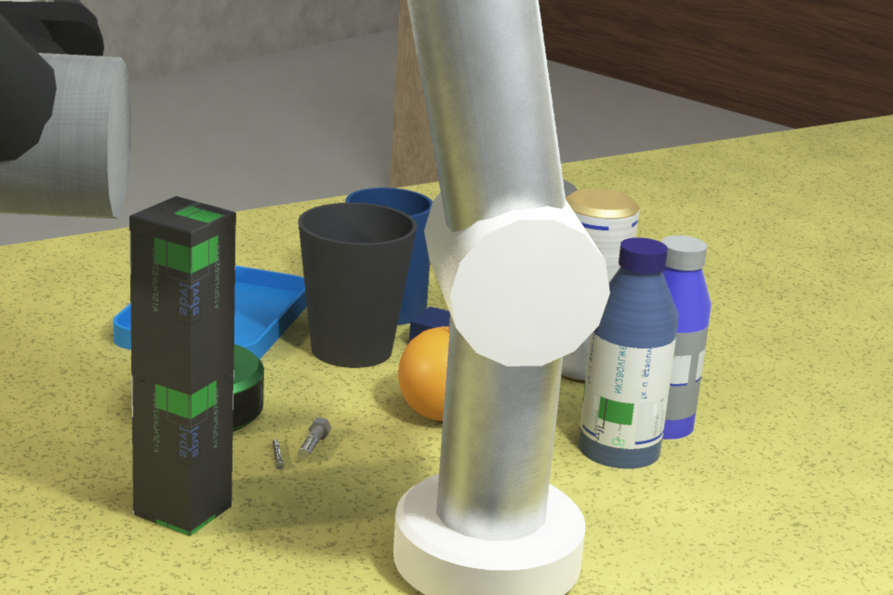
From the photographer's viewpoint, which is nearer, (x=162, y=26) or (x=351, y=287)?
(x=351, y=287)

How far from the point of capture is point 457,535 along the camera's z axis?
88.9 centimetres

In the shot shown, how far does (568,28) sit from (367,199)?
339.9 centimetres

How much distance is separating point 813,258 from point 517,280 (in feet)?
2.222

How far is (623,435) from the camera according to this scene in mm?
1035

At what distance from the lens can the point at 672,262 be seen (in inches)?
41.22

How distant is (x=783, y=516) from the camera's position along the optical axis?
3.287 feet

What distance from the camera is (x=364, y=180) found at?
3553 millimetres

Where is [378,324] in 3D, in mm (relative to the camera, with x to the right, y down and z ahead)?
(-49, 20, 1144)

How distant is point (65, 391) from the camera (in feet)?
3.585

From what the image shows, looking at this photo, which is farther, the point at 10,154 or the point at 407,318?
the point at 407,318

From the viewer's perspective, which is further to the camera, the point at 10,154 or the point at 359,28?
the point at 359,28

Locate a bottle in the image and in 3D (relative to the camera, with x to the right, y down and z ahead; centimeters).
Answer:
(631, 362), at (11.7, 4.1, 101.4)

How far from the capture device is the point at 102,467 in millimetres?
1002

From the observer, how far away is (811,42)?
13.307 ft

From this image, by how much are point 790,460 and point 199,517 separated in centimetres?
39.8

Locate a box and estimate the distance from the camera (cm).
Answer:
(182, 362), 89.2 cm

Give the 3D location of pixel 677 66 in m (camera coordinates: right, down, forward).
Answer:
(0.628, -0.628, 4.343)

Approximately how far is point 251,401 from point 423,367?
116 millimetres
